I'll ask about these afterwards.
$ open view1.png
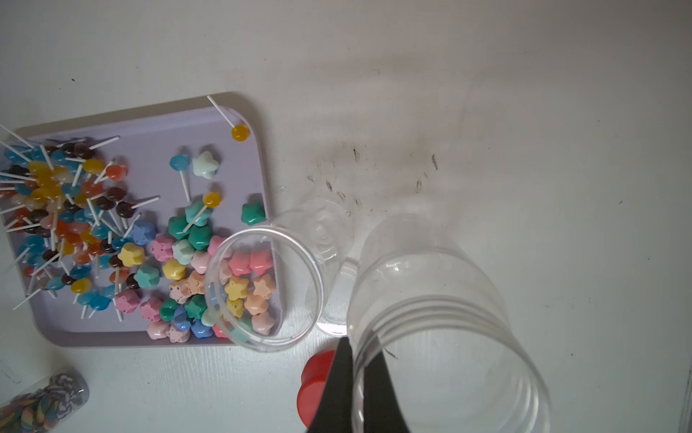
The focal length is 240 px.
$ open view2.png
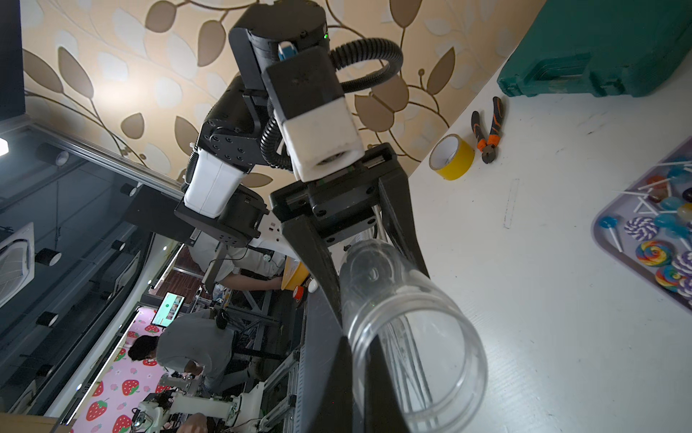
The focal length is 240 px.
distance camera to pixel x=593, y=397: 25.4 cm.
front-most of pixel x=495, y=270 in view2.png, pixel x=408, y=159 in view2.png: Pixel x=495, y=270 in view2.png.
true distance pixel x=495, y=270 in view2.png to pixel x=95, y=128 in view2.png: 105.3 cm.
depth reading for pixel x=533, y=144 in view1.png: 20.6 cm.
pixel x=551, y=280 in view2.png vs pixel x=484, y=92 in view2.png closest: Pixel x=551, y=280 in view2.png.
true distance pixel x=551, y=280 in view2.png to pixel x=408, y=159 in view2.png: 52.2 cm.
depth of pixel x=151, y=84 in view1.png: 23.9 cm.
